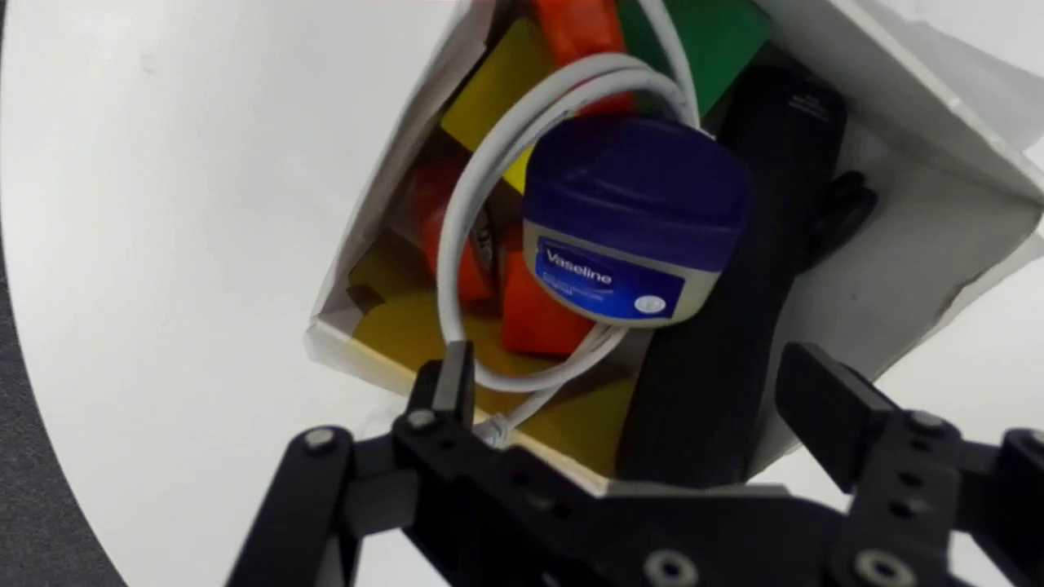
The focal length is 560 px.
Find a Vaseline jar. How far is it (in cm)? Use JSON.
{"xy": [636, 221], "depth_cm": 16.6}
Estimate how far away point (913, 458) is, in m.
0.10
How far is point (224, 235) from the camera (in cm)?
29.6
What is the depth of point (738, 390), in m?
0.21
